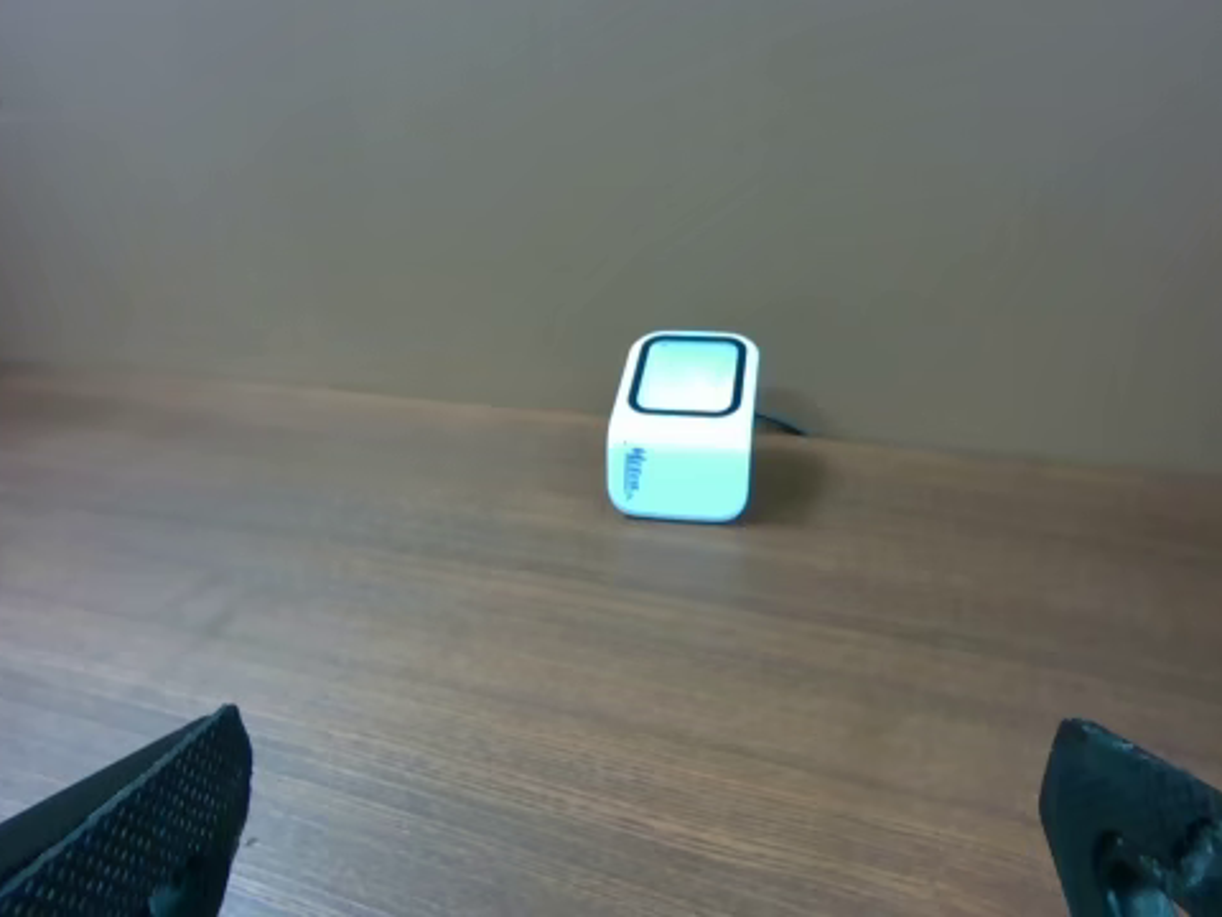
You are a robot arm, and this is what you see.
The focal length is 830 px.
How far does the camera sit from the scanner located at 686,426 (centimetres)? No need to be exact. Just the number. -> 51
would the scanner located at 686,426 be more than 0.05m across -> Yes.
